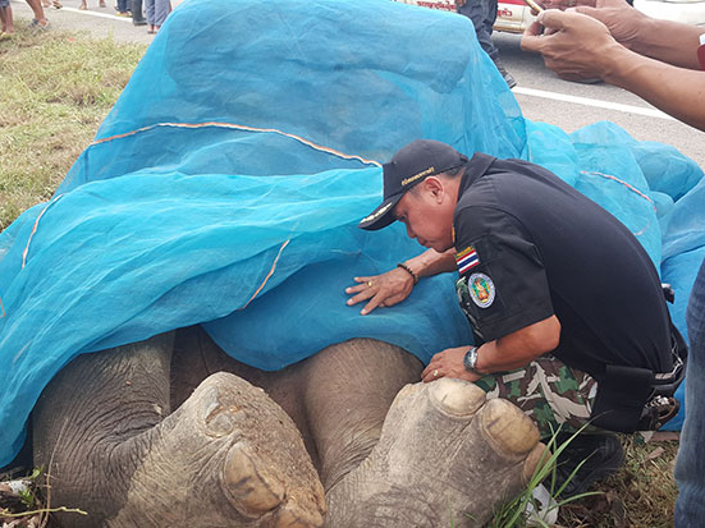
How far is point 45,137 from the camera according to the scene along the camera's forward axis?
5.38 meters

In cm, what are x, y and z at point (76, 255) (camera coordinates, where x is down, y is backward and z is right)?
(-3, -225, -81)

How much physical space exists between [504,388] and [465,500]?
0.53 metres

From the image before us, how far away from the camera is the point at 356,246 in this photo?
2.40 m

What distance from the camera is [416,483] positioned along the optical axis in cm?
175

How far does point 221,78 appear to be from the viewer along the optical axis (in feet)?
9.58

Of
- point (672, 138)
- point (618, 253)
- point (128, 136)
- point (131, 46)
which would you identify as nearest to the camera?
point (618, 253)

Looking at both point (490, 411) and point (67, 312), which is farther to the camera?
point (67, 312)

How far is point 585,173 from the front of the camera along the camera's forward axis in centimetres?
340

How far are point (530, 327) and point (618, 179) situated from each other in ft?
5.64

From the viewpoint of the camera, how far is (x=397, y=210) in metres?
2.23

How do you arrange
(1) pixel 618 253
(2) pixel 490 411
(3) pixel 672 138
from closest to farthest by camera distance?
(2) pixel 490 411, (1) pixel 618 253, (3) pixel 672 138

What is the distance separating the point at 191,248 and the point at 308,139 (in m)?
0.79

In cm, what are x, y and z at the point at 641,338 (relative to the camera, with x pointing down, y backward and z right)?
(20, -206, 79)

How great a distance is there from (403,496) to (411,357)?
0.55 m

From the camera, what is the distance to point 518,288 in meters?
1.89

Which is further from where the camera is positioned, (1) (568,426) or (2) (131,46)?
(2) (131,46)

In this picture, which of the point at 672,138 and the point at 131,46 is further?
the point at 131,46

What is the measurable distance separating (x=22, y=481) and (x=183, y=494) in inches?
25.6

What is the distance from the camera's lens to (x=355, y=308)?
2246 millimetres

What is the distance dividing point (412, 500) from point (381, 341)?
0.57 meters

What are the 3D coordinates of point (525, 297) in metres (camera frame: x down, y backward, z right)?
(0.08, -1.90, 0.43)

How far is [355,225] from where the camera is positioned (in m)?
2.38
